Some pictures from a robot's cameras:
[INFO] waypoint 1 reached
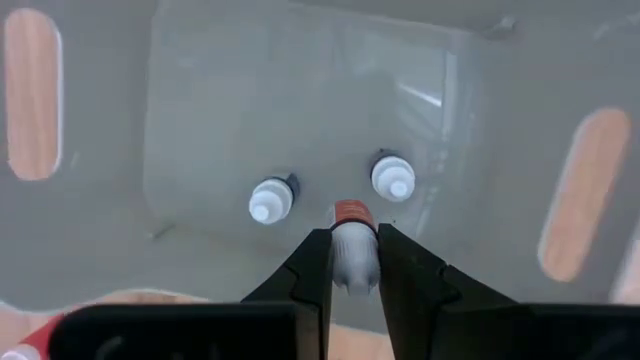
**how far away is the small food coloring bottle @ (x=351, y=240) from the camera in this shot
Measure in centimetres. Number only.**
9.6

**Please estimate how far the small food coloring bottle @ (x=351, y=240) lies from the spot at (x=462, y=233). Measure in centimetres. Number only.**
9.9

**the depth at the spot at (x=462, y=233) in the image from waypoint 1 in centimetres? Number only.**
17.0

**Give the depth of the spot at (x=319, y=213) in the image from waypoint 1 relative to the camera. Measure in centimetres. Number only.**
17.3

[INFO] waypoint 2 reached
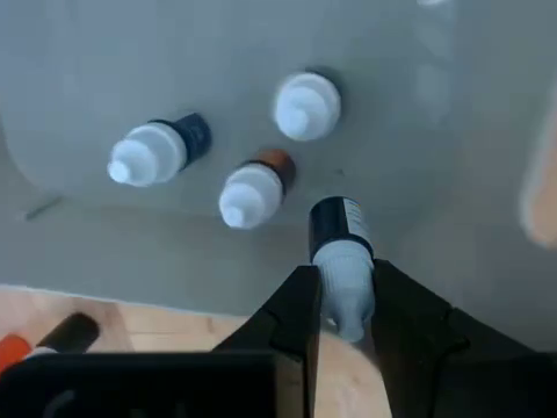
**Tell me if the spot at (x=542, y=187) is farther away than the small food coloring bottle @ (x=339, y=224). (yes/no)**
yes

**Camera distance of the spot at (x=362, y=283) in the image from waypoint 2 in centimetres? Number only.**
9.4

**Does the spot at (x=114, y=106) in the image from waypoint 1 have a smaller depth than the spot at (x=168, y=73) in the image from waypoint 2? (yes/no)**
no

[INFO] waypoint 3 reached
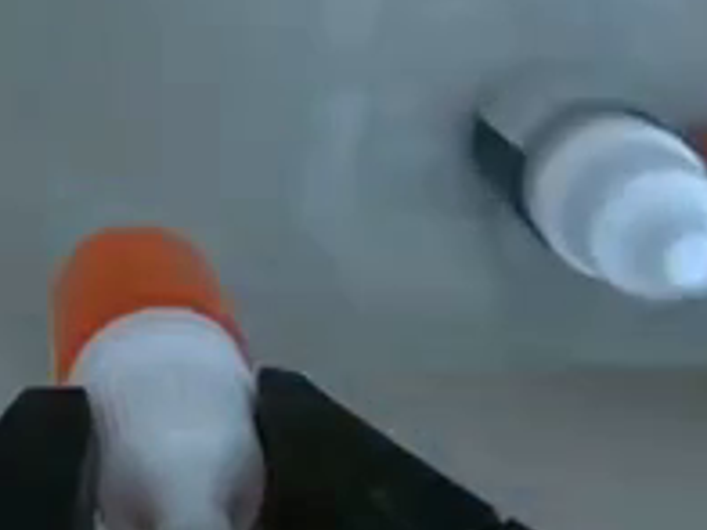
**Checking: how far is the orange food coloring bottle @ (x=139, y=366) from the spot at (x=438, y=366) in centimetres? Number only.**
8.4

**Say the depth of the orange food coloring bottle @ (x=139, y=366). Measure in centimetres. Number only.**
10.2

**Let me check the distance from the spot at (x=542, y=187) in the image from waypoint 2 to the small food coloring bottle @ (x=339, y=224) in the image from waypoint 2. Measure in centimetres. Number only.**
8.5

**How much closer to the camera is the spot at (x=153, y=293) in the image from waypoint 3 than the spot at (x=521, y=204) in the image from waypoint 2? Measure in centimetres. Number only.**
2.3

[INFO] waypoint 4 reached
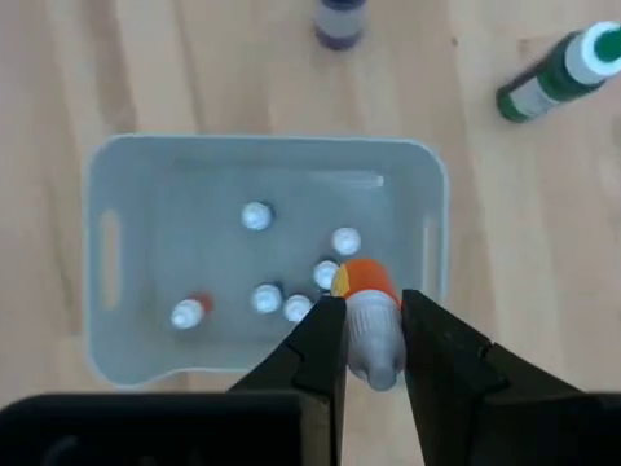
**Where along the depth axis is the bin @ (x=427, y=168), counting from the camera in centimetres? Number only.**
24.4

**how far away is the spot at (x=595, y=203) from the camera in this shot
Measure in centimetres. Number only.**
30.1

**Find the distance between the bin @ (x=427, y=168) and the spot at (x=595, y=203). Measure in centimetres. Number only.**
15.6

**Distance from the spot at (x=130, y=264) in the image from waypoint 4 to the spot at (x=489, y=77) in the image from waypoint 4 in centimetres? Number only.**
28.5

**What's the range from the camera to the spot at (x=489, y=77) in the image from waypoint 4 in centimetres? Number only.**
29.9

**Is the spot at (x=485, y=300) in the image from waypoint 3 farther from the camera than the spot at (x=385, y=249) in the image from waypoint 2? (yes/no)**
yes

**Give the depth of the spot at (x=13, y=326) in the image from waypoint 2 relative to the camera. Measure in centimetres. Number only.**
21.0

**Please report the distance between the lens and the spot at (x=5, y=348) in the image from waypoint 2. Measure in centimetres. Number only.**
20.7

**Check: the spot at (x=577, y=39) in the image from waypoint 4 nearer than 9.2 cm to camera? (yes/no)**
no

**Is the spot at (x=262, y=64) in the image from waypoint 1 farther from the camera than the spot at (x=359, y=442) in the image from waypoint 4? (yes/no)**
no

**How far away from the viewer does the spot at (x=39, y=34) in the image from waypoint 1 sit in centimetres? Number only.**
16.7

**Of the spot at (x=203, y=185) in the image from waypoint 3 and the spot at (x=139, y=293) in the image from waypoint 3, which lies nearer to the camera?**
spot at (x=139, y=293) in the image from waypoint 3

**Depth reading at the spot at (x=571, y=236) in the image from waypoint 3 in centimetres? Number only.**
14.1

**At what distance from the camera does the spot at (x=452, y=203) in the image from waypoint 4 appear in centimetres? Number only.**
30.3

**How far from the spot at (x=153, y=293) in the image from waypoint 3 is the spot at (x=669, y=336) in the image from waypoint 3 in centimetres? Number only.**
9.3

